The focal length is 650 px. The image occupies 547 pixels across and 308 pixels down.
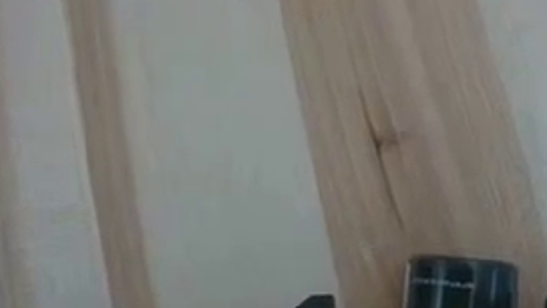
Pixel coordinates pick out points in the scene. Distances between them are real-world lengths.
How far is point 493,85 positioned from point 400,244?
3.5cm

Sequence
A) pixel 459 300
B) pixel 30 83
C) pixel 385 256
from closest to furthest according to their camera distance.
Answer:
pixel 459 300 → pixel 385 256 → pixel 30 83

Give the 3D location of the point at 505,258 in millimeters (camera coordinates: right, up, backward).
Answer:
(43, -19, -115)

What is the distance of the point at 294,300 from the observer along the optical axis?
12.3 centimetres

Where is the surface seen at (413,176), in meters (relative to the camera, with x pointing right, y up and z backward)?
(0.027, -0.004, -0.122)

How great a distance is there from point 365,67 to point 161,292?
0.193ft

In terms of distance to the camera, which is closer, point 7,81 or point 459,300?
point 459,300

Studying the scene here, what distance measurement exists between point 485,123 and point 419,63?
0.017m

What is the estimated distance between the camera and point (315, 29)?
13.2 centimetres

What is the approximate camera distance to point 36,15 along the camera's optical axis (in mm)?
146

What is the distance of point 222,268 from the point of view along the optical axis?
12.8 centimetres

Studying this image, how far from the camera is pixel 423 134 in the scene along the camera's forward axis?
123mm

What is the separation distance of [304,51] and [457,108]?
1.26 inches

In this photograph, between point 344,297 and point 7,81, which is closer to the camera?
point 344,297

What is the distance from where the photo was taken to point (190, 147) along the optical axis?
0.437 feet

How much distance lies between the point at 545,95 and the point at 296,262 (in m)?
0.057

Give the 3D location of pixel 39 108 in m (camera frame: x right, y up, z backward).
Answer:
(-0.046, 0.009, -0.142)

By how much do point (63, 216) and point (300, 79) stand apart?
0.178 feet

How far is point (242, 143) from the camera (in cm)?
13.1

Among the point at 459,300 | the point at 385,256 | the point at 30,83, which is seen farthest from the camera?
the point at 30,83

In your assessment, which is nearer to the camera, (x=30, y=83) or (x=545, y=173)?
(x=545, y=173)

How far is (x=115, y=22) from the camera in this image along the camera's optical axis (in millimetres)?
142

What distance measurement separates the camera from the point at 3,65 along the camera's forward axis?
0.146 meters
